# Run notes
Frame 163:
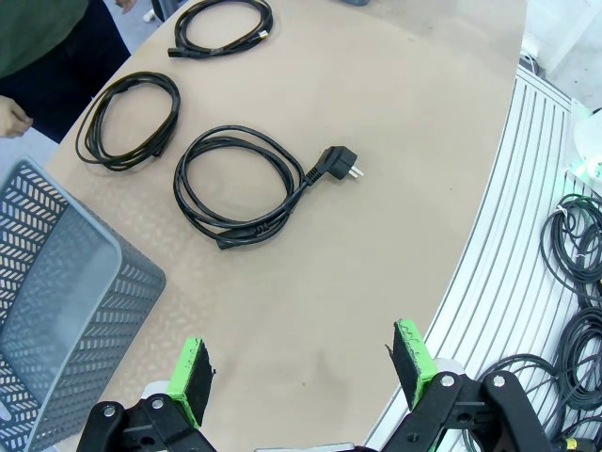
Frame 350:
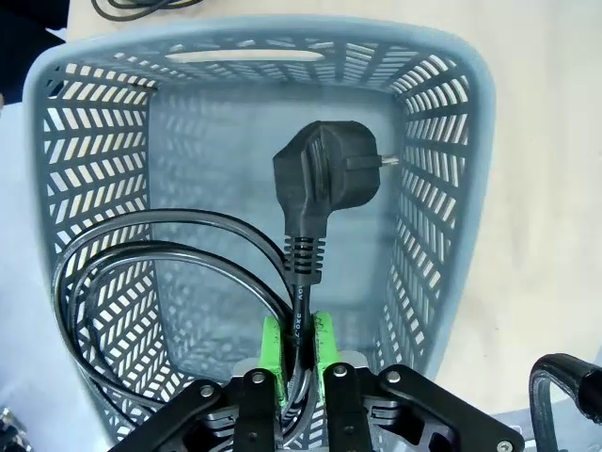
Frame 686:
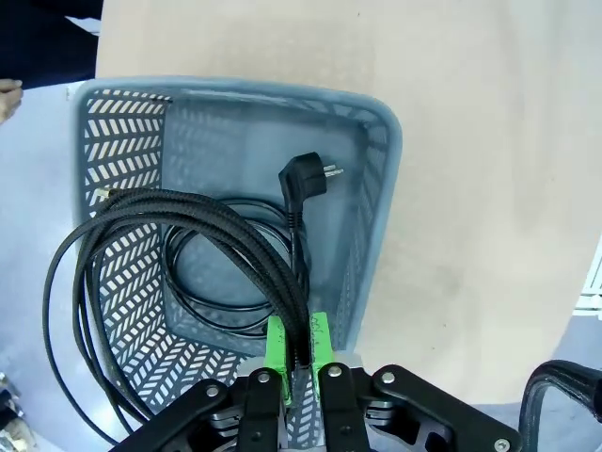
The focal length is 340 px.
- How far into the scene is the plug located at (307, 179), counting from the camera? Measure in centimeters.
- 26.9 cm
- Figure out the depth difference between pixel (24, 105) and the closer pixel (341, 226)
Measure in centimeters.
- 88.6 cm
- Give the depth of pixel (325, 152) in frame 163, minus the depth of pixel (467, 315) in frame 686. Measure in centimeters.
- 6.1 cm
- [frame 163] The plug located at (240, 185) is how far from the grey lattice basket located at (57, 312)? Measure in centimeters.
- 30.8 cm
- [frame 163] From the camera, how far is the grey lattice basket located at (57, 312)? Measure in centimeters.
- 37.1 cm
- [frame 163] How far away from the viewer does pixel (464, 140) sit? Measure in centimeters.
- 43.0 cm
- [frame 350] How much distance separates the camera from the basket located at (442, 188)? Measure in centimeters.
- 15.4 cm
